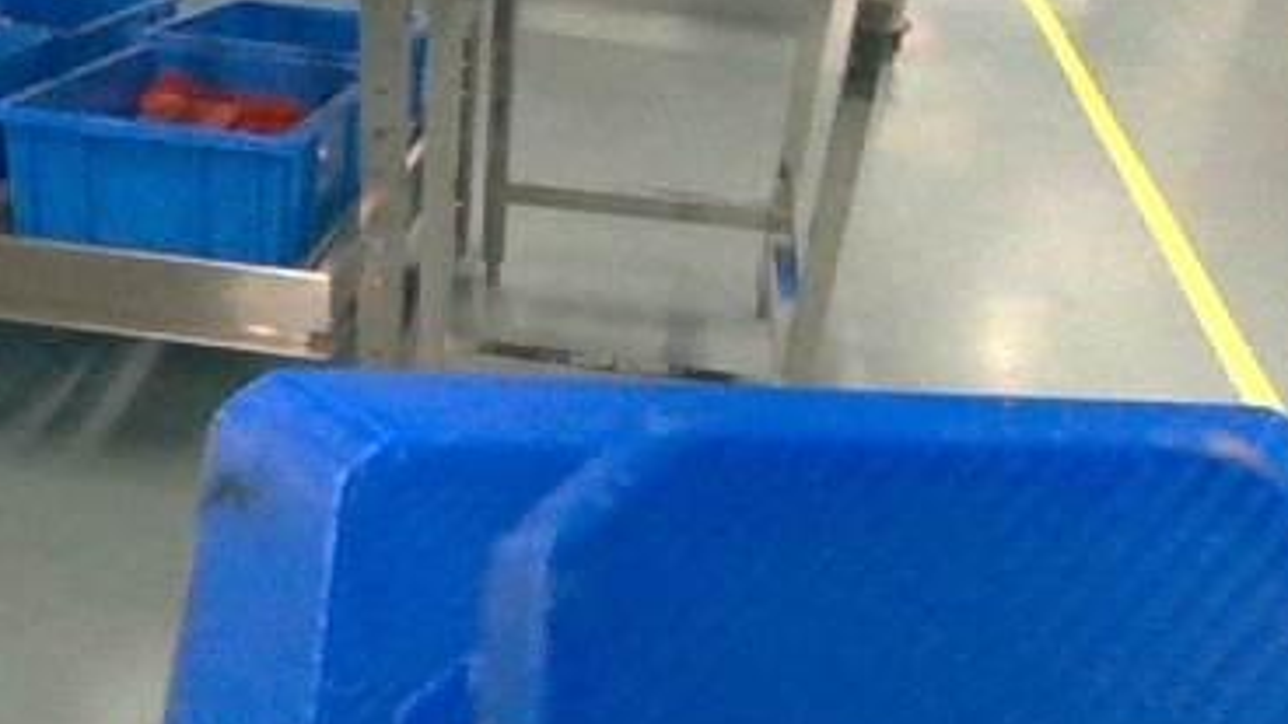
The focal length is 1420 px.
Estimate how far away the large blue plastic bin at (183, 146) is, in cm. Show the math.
True size ≈ 38.4 cm
Opposite edges: (6, 125), (343, 165)
Size in the image = √((343 - 6)² + (165 - 125)²) = 339 px
Distance from the camera = focal length · true size / size in the image = 1420 · 38.4 / 339 = 160.8 cm
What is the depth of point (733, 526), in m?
0.065
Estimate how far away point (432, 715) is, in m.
0.077
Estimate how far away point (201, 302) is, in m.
1.637
